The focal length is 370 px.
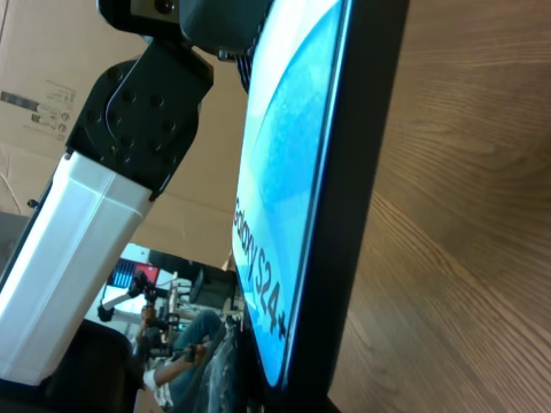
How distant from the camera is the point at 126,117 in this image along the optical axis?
206 mm

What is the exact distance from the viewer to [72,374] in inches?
11.34

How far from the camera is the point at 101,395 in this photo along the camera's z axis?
290 millimetres

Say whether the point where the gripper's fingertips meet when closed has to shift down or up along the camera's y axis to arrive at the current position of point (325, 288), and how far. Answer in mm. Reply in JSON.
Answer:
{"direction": "up", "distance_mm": 23}

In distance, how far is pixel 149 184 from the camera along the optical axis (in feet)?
0.745

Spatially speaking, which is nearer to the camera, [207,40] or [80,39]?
[207,40]

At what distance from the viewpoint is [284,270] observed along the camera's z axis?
5.8cm

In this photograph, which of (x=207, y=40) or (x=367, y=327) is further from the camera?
(x=367, y=327)

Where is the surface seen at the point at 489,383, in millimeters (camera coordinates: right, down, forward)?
(187, 155, 327)

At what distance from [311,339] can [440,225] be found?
431 millimetres

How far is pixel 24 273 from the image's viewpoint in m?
0.239

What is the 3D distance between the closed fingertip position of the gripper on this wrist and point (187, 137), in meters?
0.153

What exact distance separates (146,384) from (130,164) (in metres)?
0.232

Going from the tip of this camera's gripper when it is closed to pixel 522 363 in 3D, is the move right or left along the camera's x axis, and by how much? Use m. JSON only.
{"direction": "right", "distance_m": 0.204}

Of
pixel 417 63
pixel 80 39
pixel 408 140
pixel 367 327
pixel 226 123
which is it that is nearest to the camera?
pixel 367 327

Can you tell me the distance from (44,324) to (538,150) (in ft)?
1.429

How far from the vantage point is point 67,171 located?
0.222 meters

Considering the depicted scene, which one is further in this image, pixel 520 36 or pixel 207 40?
pixel 520 36

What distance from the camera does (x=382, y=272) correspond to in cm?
51.6

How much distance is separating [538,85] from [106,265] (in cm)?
42.3

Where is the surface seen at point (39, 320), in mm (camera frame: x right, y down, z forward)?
(-162, 78, 249)

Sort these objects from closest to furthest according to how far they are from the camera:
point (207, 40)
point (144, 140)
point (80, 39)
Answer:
point (207, 40), point (144, 140), point (80, 39)

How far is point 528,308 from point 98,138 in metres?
0.354

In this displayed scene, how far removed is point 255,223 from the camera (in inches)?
3.29

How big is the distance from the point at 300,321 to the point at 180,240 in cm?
90.2

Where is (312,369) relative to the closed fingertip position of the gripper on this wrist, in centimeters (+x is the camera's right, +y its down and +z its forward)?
(0.8, -1.1, -4.2)

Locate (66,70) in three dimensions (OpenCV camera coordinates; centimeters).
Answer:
(-41.6, -27.0, 72.3)
